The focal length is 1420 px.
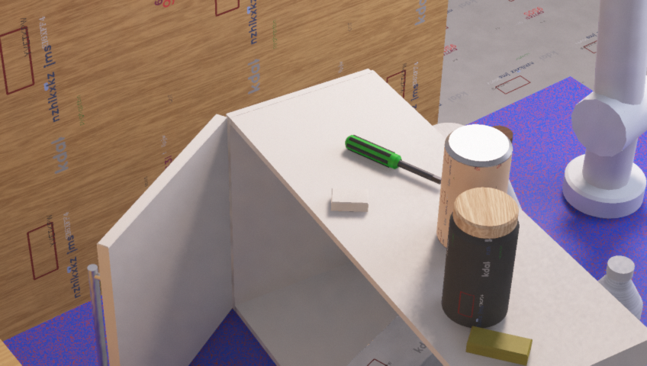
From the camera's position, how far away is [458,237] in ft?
4.234

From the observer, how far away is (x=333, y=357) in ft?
5.664

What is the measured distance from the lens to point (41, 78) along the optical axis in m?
1.962

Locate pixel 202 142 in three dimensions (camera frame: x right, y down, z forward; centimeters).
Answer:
(-13.4, -4.5, 157.3)

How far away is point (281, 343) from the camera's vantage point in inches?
68.61

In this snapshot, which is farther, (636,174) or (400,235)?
(636,174)

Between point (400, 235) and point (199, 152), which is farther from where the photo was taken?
point (199, 152)

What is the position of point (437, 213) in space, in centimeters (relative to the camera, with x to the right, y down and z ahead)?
(11.9, 3.1, 148.6)

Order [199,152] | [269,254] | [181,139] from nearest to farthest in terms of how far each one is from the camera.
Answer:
[199,152]
[269,254]
[181,139]

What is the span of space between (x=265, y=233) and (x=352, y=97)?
0.218 metres

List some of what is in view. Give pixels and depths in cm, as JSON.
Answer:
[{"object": "jar", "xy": [480, 257], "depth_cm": 128.9}]

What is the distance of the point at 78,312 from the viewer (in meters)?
1.791

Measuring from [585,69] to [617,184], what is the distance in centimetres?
172.1

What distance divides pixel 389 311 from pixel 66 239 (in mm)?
599

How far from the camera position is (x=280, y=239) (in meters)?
1.766

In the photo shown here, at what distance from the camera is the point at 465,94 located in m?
3.522

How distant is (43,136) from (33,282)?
26.0 centimetres

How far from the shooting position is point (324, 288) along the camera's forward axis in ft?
5.974
